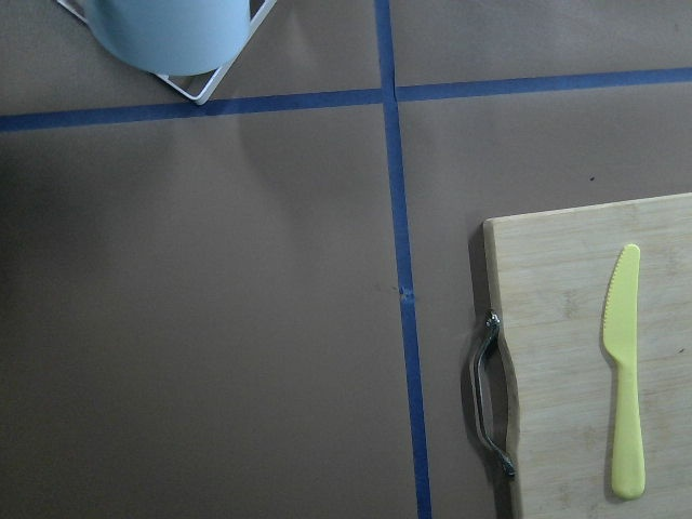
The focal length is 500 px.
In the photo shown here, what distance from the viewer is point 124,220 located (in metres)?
0.320

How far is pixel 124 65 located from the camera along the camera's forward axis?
31.6 centimetres

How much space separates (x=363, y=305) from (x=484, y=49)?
0.620ft

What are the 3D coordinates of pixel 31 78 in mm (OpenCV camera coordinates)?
(-196, -115, 312)

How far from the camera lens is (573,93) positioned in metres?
0.341

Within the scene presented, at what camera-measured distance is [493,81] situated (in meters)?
0.336

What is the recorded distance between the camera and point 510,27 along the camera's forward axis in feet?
1.101

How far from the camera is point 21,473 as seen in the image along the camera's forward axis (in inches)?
12.57

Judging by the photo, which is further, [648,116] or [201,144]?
[648,116]

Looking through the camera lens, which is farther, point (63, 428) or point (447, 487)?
point (447, 487)

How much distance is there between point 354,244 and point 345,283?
0.087ft

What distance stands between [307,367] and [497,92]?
22.3 cm

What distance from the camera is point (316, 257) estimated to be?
331 mm

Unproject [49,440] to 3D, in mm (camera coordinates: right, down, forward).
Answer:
(-190, 114, 320)

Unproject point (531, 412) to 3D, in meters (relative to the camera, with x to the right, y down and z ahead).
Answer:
(0.122, 0.099, 0.333)

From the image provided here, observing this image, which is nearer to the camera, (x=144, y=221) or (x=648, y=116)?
(x=144, y=221)

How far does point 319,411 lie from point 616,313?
0.208 meters

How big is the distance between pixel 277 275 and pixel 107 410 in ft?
0.456

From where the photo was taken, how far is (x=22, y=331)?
31.7 centimetres

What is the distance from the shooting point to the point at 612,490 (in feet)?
1.110

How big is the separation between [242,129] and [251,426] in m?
0.194
